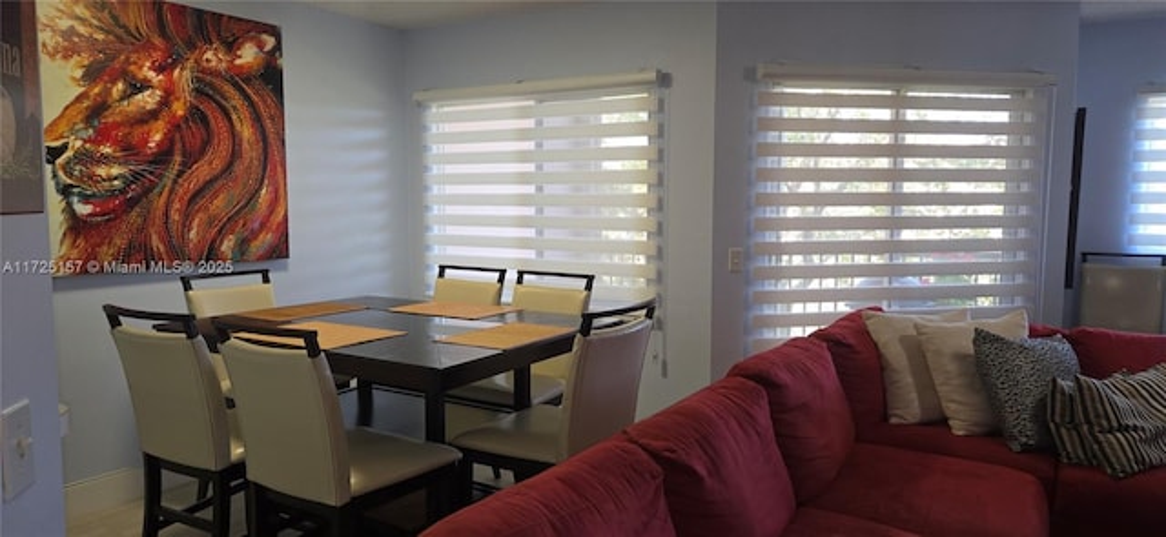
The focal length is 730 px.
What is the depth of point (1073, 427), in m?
2.369
